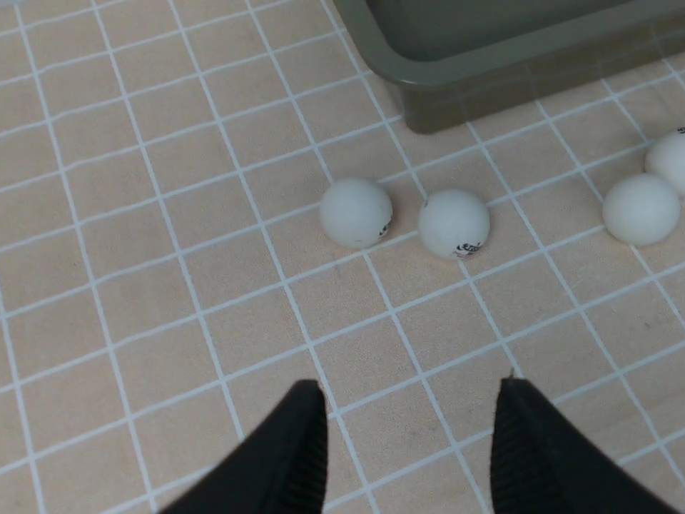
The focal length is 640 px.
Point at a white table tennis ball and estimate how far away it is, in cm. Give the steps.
Location: (453, 222)
Edges: (453, 188), (453, 260)
Size in pixels = 260 − 188 = 72 px
Actual size ≈ 3.8 cm
Distance = focal length × actual size / size in pixels = 640 × 3.8 / 72 = 33.8 cm
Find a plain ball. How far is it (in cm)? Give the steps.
Location: (643, 198)
Edges: (641, 173), (641, 245)
Size in pixels = 245 − 173 = 72 px
Actual size ≈ 3.9 cm
Distance = focal length × actual size / size in pixels = 640 × 3.9 / 72 = 34.7 cm
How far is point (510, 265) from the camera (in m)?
0.367
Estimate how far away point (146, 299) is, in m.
0.351
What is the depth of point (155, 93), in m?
0.410
